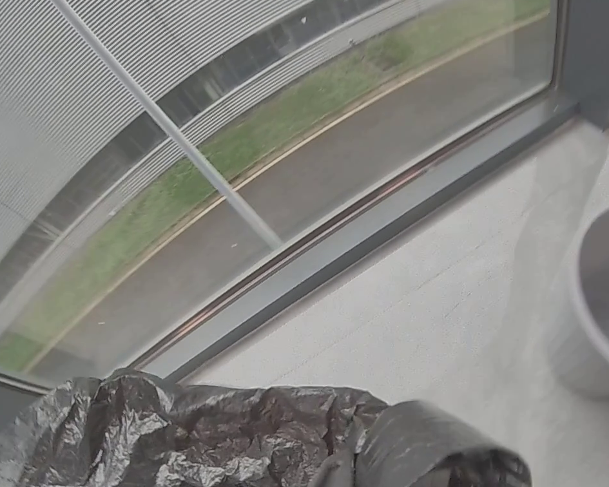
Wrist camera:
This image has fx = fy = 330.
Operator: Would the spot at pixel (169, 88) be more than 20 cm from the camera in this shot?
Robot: Yep.
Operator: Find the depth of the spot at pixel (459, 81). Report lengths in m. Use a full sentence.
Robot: The spot at pixel (459, 81) appears at a camera distance of 0.577 m.
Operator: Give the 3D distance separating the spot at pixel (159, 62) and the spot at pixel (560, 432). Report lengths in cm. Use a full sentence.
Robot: The spot at pixel (159, 62) and the spot at pixel (560, 432) sit about 75.6 cm from each other.
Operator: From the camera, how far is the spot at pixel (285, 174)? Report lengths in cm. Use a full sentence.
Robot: The z-distance from the camera to the spot at pixel (285, 174) is 57.5 cm.
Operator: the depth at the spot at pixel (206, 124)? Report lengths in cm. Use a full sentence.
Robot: The spot at pixel (206, 124) sits 46.5 cm from the camera.
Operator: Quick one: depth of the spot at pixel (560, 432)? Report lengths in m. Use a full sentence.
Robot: The camera is separated from the spot at pixel (560, 432) by 0.360 m.
